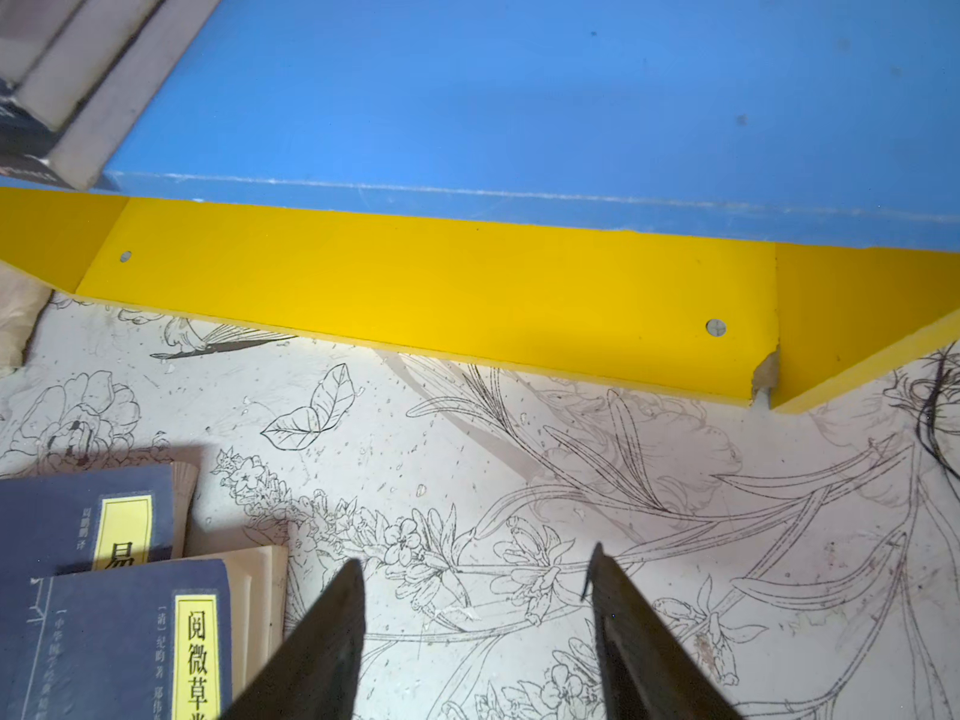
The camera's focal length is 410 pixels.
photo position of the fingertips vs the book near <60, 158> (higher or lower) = lower
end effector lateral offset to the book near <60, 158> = 13.6cm left
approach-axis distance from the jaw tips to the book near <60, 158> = 8.7cm
